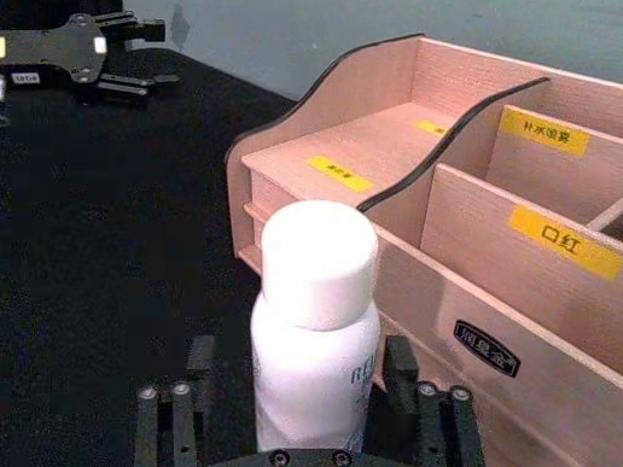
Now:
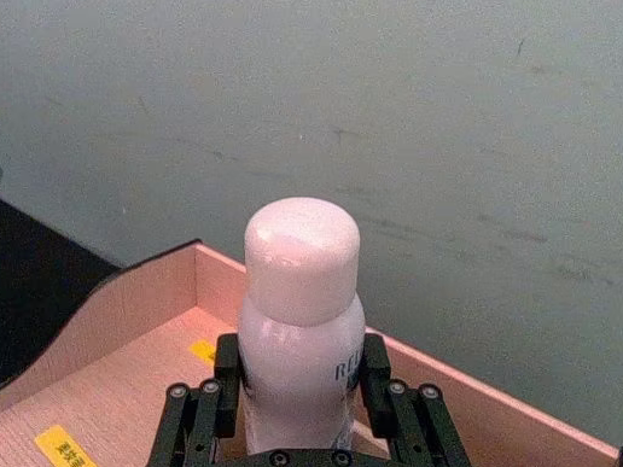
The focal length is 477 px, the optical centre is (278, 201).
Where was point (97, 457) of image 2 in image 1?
[361, 174]
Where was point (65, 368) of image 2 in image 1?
[315, 124]
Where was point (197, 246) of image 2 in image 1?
[420, 38]
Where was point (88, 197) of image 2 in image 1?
[277, 38]
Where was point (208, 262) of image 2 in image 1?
[432, 51]
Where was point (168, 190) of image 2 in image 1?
[367, 16]
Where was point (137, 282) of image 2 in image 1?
[373, 60]
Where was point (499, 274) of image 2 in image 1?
out of view
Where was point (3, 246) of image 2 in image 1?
[198, 85]
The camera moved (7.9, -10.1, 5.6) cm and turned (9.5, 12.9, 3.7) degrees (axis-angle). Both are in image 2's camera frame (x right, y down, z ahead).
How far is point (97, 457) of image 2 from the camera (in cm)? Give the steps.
Match in image 1: (361, 174)
Lens distortion: small
Corrected for the turn = (361, 174) rotated by (-9.5, -12.9, -3.7) degrees = (253, 252)
Disparity in y = 252 - 457 = -205 px
Pixels from centre = 252 - 201 = 51 px
Depth = (focal length * move down - pixels from centre * move ahead) / disparity = (477 * (-10.1) - 51 * 5.6) / (-205) = (-4817.7 - 285.6) / (-205) = -5103.3 / (-205) = 24.9 cm
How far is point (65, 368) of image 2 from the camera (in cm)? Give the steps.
Match in image 1: (315, 124)
Lens distortion: small
Corrected for the turn = (315, 124) rotated by (-9.5, -12.9, -3.7) degrees = (205, 205)
Disparity in y = 205 - 368 = -163 px
Pixels from centre = 205 - 201 = 4 px
Depth = (focal length * move down - pixels from centre * move ahead) / disparity = (477 * (-10.1) - 4 * 5.6) / (-163) = (-4817.7 - 22.4) / (-163) = -4840.1 / (-163) = 29.7 cm
